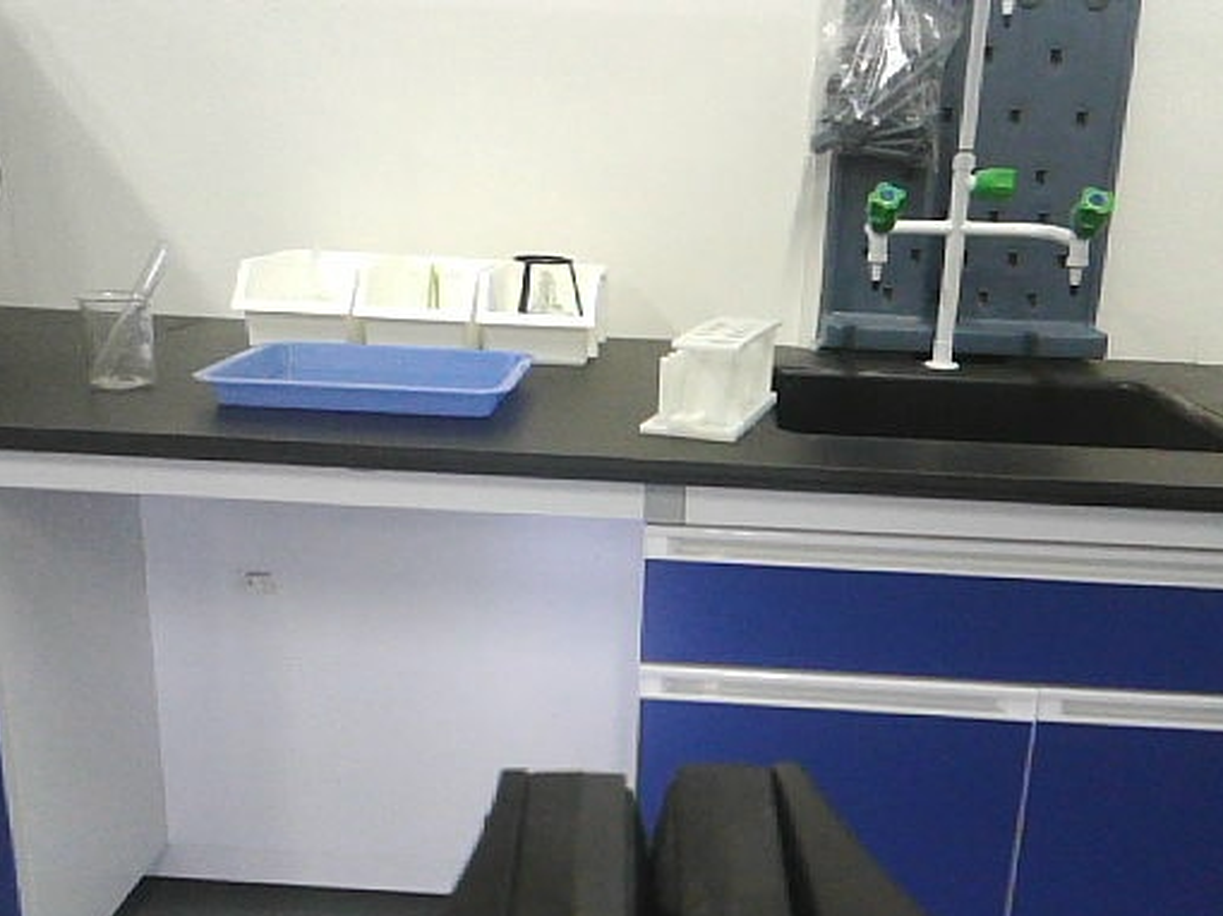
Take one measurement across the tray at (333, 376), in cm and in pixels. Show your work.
True size ≈ 33.0 cm
Edge pixels: (200, 371), (516, 384)
Apparent size = √((516 − 200)² + (384 − 371)²) = 316 px
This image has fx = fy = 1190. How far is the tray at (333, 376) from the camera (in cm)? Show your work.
Distance = focal length × true size ÷ apparent size = 1190 × 33.0 ÷ 316 = 124.3 cm
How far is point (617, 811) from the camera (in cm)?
10.2
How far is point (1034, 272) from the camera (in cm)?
170.9
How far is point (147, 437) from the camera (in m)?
1.119
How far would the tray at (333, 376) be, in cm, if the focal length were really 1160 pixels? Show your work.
Distance = focal length × true size ÷ apparent size = 1160 × 33.0 ÷ 316 = 121.1 cm
